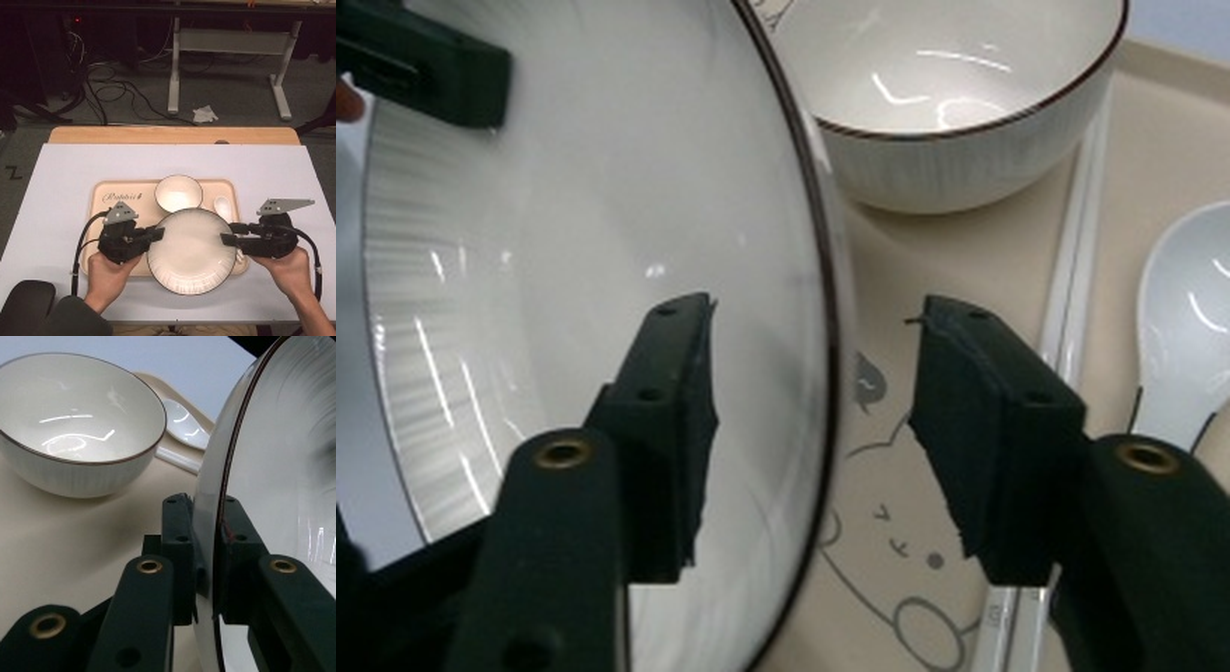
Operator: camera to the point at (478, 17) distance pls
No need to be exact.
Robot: 17cm
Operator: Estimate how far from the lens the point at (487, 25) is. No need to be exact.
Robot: 17cm
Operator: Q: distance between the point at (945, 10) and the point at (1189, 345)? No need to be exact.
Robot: 16cm
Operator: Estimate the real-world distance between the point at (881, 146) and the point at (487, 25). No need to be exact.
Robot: 11cm
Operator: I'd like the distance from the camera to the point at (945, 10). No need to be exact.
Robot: 26cm
